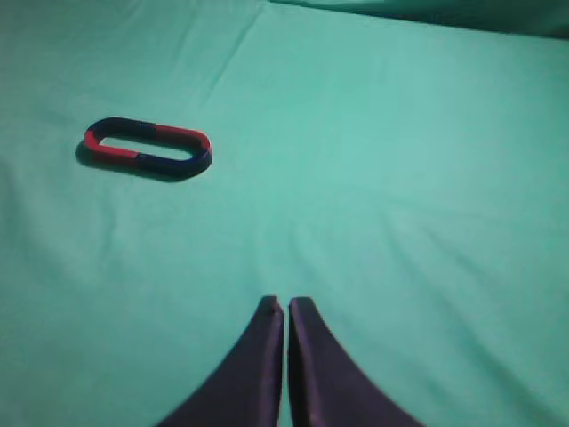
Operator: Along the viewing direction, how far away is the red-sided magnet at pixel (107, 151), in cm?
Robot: The depth is 54.1cm.
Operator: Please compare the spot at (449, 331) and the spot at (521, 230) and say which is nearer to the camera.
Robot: The spot at (449, 331) sits closer.
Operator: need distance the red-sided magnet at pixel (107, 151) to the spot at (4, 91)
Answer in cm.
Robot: Roughly 25.8cm.
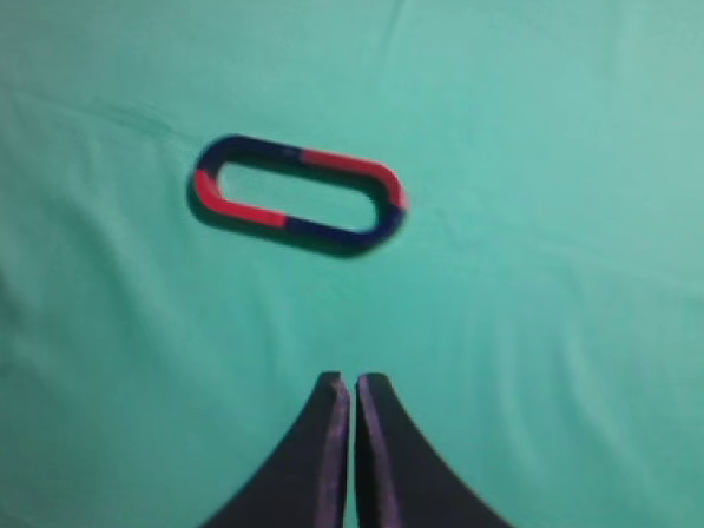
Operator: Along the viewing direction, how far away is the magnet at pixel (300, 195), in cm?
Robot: The depth is 44.4cm.
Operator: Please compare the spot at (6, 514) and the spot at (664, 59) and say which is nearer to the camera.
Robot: The spot at (664, 59) sits closer.
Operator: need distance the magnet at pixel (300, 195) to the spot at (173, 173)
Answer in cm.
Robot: Roughly 11.5cm.
